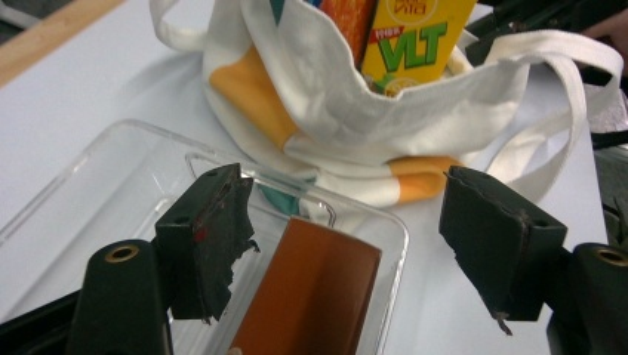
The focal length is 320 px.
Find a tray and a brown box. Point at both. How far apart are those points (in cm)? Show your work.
Tray: pixel (95, 184), depth: about 23.0 cm
Brown box: pixel (311, 296), depth: about 14.1 cm
Difference across the image: about 16.3 cm
Depth difference = 23.0 - 14.1 = 8.9 cm
Distance = sqrt(difference across the image^2 + depth difference^2) = sqrt(16.3^2 + 8.9^2) = 18.6 cm
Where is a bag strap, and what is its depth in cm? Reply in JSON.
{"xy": [570, 96], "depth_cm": 15.6}
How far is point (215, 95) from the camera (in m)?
0.24
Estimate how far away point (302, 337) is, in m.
0.13
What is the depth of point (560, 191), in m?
0.26
